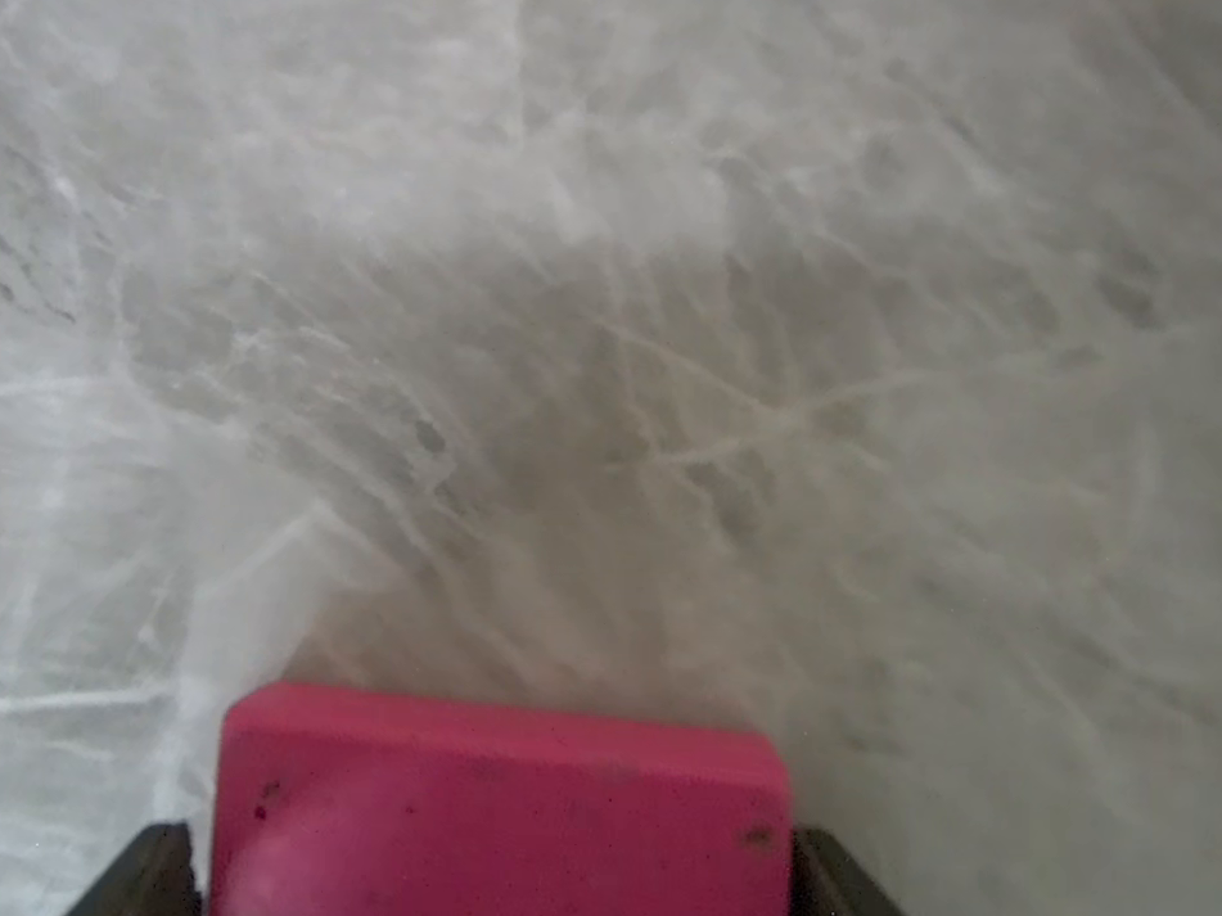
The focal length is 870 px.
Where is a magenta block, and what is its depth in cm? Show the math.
Pixel: (508, 876)
Endpoints: (213, 850), (787, 912)
Apparent span = √((787 - 213)² + (912 - 850)²) = 577 px
Actual span ≈ 5.9 cm
Distance = focal length × actual span / apparent span = 870 × 5.9 / 577 = 8.9 cm
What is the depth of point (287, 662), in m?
0.109
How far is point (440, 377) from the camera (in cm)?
10.9
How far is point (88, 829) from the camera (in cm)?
11.0
